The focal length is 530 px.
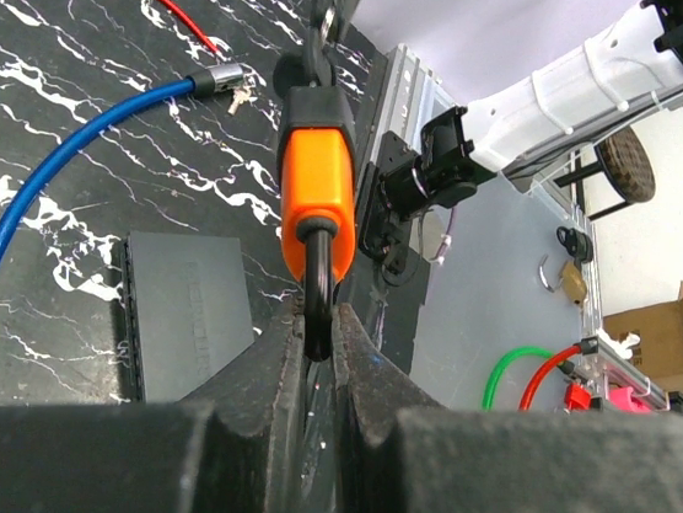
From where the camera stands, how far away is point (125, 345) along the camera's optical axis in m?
0.398

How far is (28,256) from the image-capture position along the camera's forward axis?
372mm

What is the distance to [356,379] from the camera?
0.089 meters

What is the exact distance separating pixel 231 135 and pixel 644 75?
1.239ft

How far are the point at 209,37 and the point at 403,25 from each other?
348 millimetres

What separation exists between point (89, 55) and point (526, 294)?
2.211ft

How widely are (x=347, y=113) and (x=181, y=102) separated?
1.332 feet

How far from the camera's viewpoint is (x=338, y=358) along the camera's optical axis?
0.101 meters

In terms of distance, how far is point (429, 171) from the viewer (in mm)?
594

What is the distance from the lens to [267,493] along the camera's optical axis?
0.054m

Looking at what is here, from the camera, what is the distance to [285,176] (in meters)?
0.137

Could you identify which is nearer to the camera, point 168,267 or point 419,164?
point 168,267

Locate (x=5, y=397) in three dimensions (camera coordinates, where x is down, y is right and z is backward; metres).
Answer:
(0.091, -0.217, -0.335)

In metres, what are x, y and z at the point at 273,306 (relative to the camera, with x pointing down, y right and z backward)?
(0.047, -0.065, -0.503)

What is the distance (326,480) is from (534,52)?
67.1 cm

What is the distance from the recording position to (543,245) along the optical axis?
92.6cm

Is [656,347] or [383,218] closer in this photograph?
[383,218]

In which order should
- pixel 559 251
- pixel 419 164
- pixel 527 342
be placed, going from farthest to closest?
pixel 559 251
pixel 527 342
pixel 419 164

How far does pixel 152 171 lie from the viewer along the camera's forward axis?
0.461 m

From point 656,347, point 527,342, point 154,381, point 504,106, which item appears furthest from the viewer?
point 656,347

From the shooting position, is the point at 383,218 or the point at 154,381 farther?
the point at 383,218

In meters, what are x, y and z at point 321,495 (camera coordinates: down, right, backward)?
(0.212, -0.018, -0.474)

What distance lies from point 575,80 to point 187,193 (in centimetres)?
36.4
